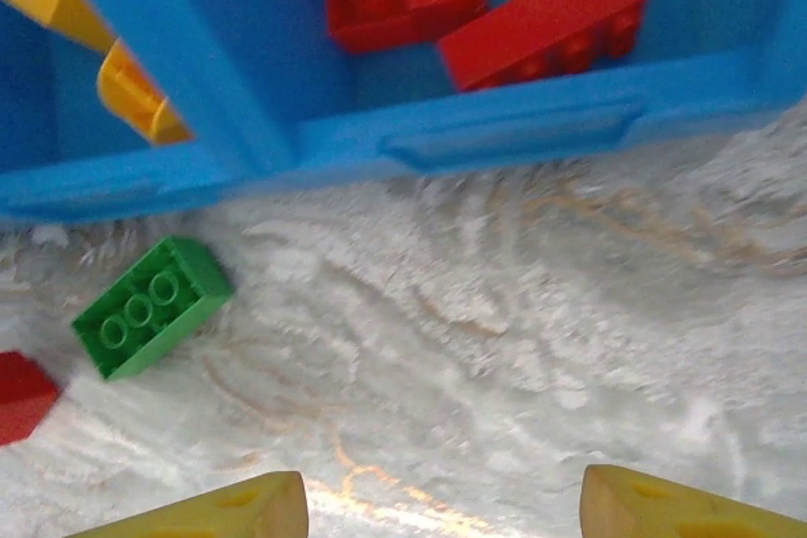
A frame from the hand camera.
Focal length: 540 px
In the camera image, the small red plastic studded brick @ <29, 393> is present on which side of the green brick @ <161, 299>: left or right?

left

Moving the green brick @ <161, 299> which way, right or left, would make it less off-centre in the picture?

right

